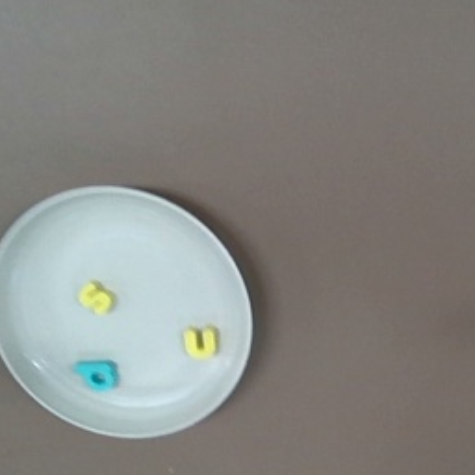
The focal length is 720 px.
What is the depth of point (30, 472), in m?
0.613
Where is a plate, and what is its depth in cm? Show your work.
Location: (84, 243)
Opposite edges: (22, 215), (216, 409)
Apparent span = sqrt((216 - 22)**2 + (409 - 215)**2) = 274 px
Real span ~ 20.1 cm
Depth = focal length * real span / apparent span = 720 * 20.1 / 274 = 52.8 cm
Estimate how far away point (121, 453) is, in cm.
60.2
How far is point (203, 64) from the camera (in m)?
0.493
